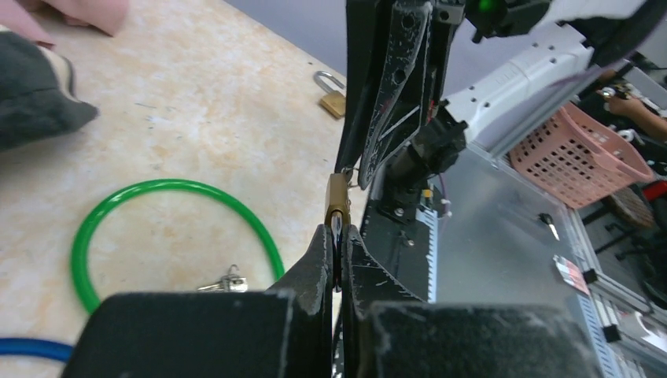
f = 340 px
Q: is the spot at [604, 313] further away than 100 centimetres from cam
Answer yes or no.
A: no
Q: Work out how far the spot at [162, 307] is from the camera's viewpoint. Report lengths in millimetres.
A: Looks like 33 millimetres.
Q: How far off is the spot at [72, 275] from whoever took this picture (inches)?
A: The camera is 11.3 inches from the spot at [72, 275].
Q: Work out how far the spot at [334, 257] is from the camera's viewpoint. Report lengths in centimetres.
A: Roughly 11.0 centimetres from the viewpoint.
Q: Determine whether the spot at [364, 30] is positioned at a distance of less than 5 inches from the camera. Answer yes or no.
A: no
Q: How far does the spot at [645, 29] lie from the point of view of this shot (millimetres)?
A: Roughly 413 millimetres.
